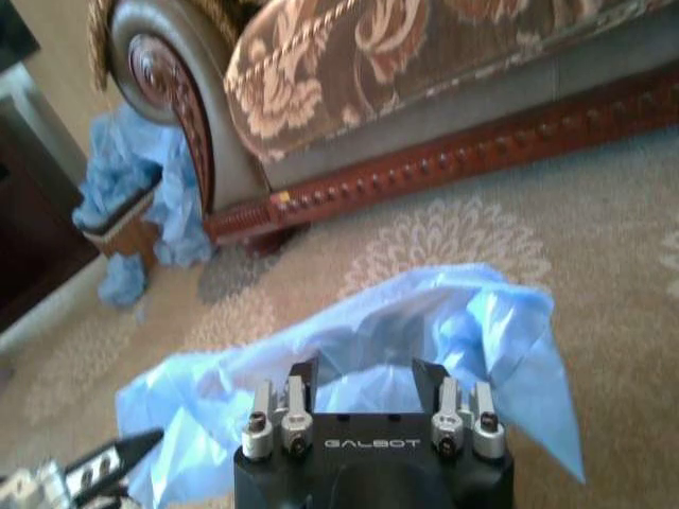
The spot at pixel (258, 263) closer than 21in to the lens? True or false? False
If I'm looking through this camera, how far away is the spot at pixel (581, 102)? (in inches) Around 25in
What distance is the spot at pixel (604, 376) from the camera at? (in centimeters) Around 50cm
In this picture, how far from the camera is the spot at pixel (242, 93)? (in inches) Around 29in
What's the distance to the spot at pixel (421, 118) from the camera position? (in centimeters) Around 73cm
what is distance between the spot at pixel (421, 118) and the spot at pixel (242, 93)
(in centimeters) Around 38cm
